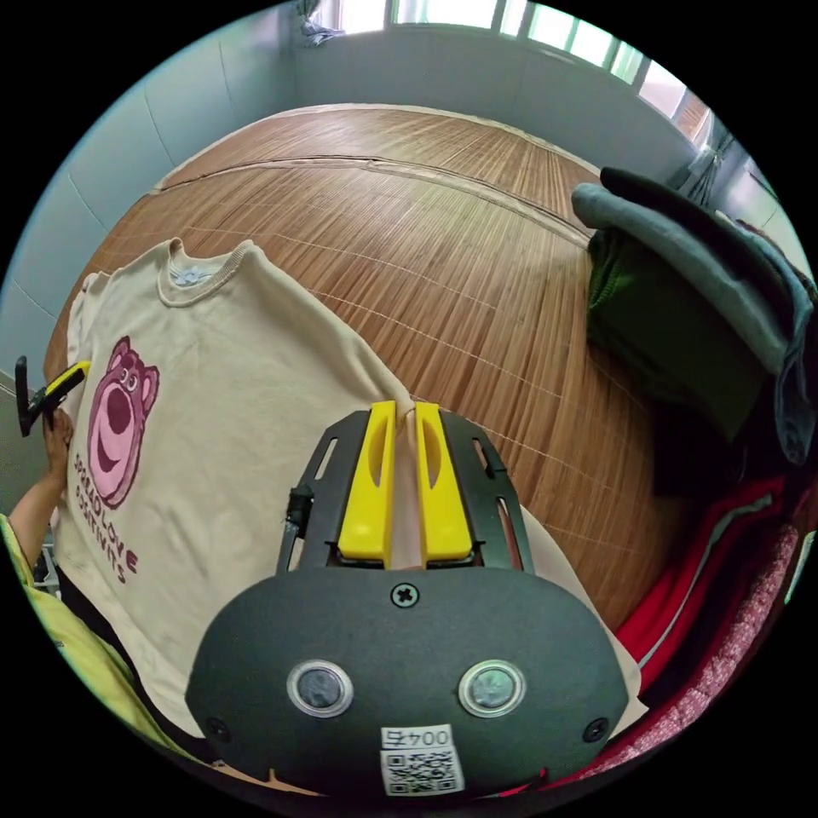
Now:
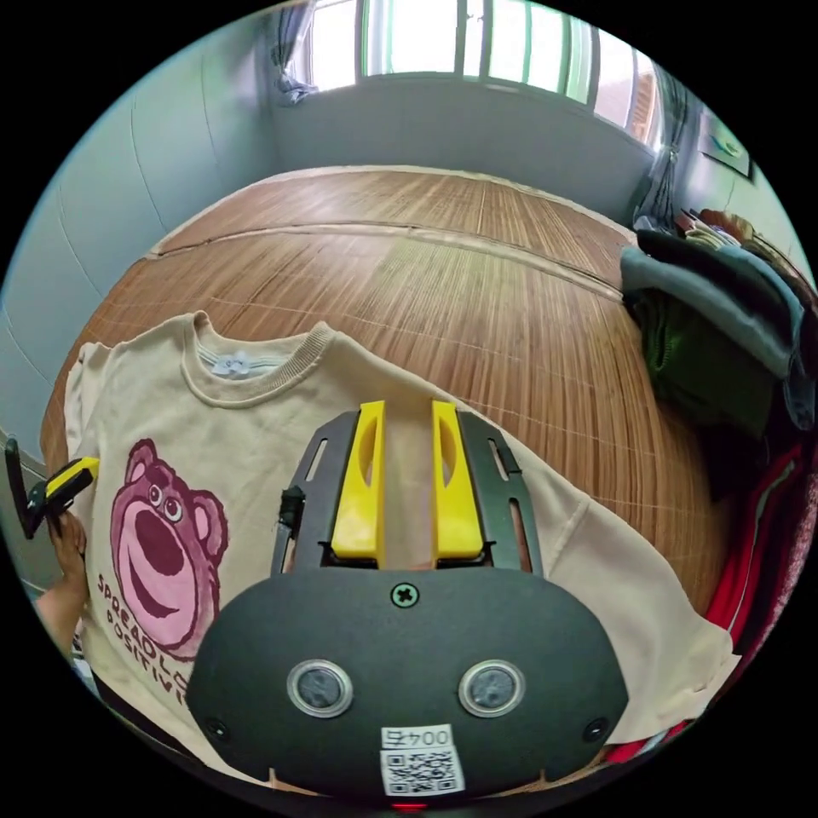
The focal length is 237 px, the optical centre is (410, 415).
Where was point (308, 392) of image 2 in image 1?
[226, 291]
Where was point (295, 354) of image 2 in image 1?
[224, 265]
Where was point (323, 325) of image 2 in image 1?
[247, 242]
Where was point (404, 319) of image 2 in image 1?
[317, 235]
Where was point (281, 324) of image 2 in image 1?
[229, 244]
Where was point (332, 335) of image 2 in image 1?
[251, 249]
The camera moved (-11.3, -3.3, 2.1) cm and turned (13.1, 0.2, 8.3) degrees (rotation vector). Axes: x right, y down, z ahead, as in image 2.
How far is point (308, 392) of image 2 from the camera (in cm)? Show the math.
Same point in image 1: (226, 291)
Lens distortion: too large to triangulate
Estimated depth ≈ 16.6 cm
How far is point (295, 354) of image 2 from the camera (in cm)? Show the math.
Same point in image 1: (224, 265)
Lens distortion: too large to triangulate
Estimated depth ≈ 17.2 cm
